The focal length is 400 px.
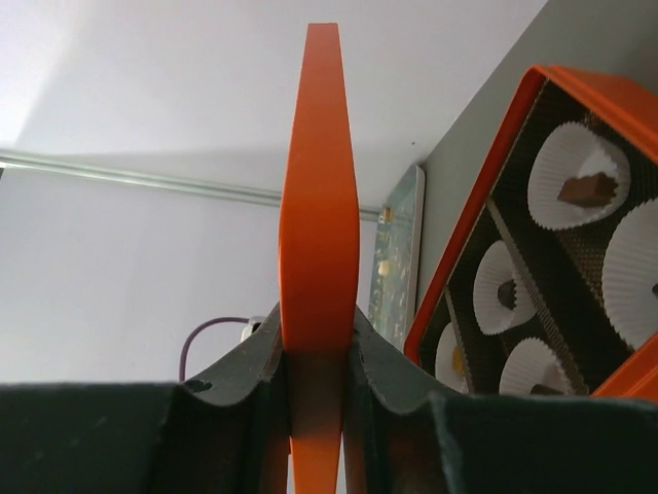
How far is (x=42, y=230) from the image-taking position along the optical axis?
92.6 cm

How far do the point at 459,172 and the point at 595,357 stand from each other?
14.47 inches

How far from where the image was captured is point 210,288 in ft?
3.041

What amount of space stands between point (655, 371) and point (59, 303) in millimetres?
1042

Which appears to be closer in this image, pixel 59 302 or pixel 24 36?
pixel 24 36

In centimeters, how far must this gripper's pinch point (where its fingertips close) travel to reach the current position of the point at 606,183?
19.5

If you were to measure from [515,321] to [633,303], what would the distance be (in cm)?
10.8

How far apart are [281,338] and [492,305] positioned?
0.290m

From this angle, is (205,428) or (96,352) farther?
(96,352)

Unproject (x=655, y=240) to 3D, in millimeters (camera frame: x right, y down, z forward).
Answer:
(158, -5, 193)

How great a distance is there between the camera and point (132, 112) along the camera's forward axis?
2.260ft

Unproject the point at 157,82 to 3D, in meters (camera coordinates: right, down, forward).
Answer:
(-0.253, -0.248, 0.592)

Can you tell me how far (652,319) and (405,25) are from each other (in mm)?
369

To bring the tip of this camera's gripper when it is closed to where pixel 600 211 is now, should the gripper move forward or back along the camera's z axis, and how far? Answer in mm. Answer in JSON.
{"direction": "forward", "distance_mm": 89}

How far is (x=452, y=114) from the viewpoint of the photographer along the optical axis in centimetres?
57.2

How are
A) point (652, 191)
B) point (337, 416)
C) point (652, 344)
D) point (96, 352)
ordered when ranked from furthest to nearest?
point (96, 352)
point (652, 191)
point (652, 344)
point (337, 416)

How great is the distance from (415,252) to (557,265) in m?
0.397

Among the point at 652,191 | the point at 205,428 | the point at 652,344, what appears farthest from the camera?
the point at 652,191

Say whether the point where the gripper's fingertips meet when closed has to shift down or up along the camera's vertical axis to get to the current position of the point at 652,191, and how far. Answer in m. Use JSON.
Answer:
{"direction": "up", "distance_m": 0.051}

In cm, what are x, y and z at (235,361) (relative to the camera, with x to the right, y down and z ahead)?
(-2.0, 2.4, 8.7)

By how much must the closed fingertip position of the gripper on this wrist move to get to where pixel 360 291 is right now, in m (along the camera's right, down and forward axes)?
(0.079, 0.079, 0.817)

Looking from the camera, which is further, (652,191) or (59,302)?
(59,302)

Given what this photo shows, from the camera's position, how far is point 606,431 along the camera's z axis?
31mm

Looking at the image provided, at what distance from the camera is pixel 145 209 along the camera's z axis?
3.124 ft

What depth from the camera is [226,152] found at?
2.607 feet

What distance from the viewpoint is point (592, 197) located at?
9.40 inches

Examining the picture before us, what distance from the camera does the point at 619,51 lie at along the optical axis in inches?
10.66
